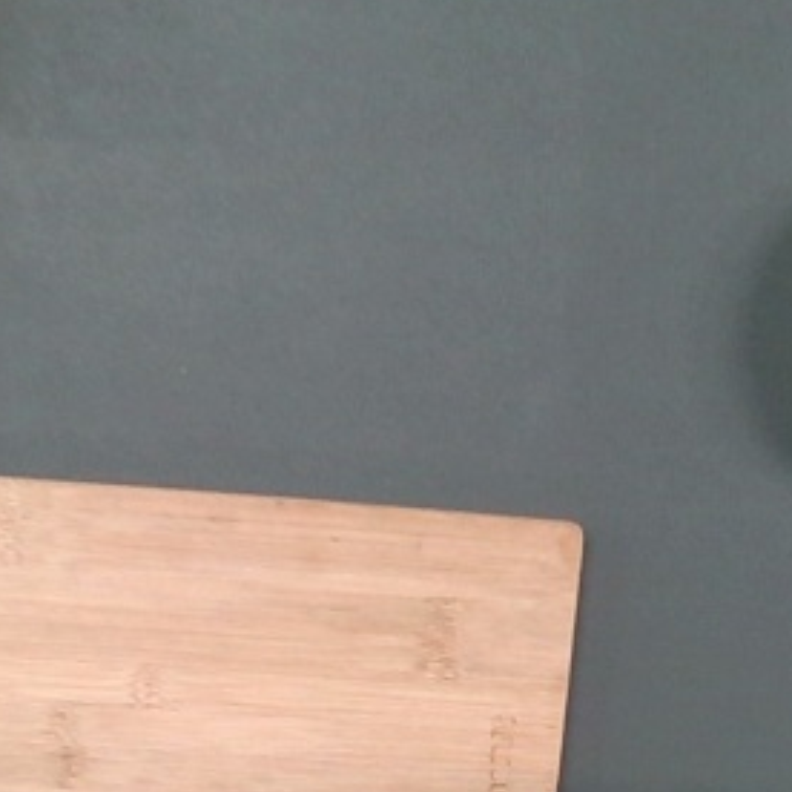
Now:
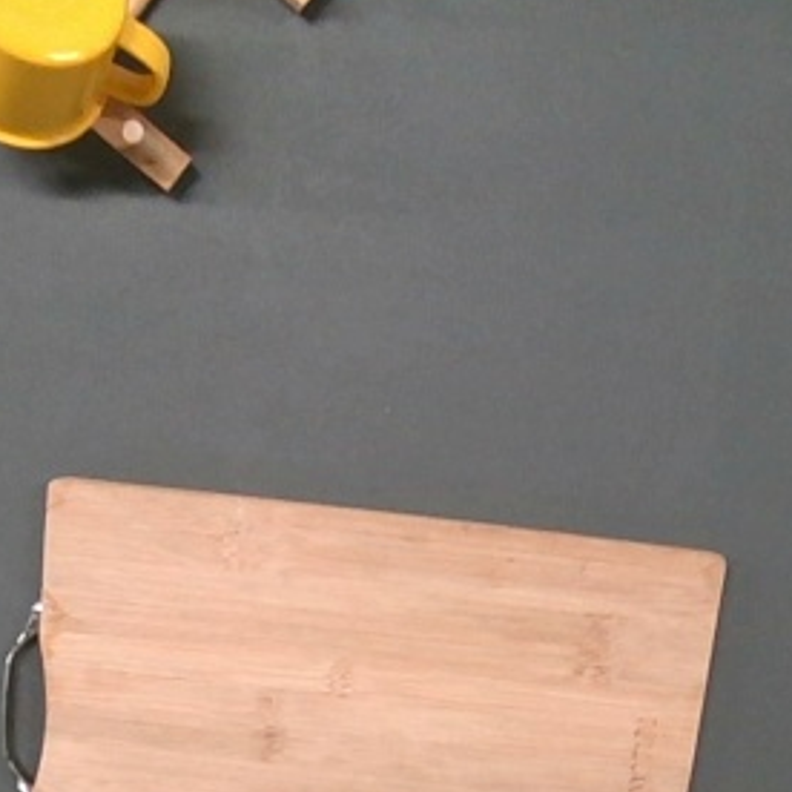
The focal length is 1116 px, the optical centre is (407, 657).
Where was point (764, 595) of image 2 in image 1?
[631, 568]
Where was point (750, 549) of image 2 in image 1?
[612, 515]
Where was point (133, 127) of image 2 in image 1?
out of view
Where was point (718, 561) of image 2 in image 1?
[574, 531]
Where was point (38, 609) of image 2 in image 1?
out of view
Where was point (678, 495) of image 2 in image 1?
[526, 456]
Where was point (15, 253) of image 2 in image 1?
out of view
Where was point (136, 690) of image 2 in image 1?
out of view
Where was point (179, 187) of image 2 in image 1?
out of view
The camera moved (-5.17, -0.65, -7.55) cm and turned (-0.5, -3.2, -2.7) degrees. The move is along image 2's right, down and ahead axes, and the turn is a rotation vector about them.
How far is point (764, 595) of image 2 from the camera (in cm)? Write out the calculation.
In image 1: (631, 568)
Lens distortion: small
Without the rotation = (631, 568) rotated by (0.5, 3.2, 2.7) degrees = (701, 569)
Shift in x = 701 - 764 = -63 px
Pixels from centre = 701 - 407 = 294 px
Depth = (focal length · move right - pixels from centre · move ahead) / shift = (1116 · (-5.17) - 294 · (-7.55)) / (-63) = (-5769.72 - (-2219.7)) / (-63) = -3550.02 / (-63) = 56.3 cm
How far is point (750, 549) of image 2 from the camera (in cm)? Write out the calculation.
In image 1: (612, 515)
Lens distortion: small
Without the rotation = (612, 515) rotated by (0.5, 3.2, 2.7) degrees = (684, 515)
Shift in x = 684 - 750 = -66 px
Pixels from centre = 684 - 407 = 277 px
Depth = (focal length · move right - pixels from centre · move ahead) / shift = (1116 · (-5.17) - 277 · (-7.55)) / (-66) = (-5769.72 - (-2091.35)) / (-66) = -3678.37 / (-66) = 55.7 cm
